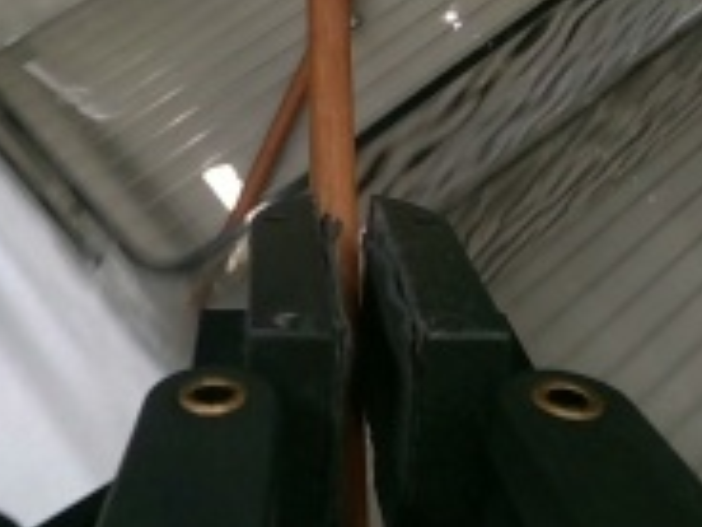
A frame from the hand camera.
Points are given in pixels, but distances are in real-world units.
A straight line from the spot at (x=585, y=322) to the spot at (x=467, y=433) would be 17.6 cm long.
From where the picture was taken, the spot at (x=402, y=55) is about 28.6 cm away.
The spot at (x=639, y=135) is at a depth of 24.2 cm.
The spot at (x=585, y=322) is at a depth of 24.3 cm.
In terms of distance to the camera, between the spot at (x=562, y=215) and the spot at (x=467, y=433) the larger belongs to the spot at (x=562, y=215).
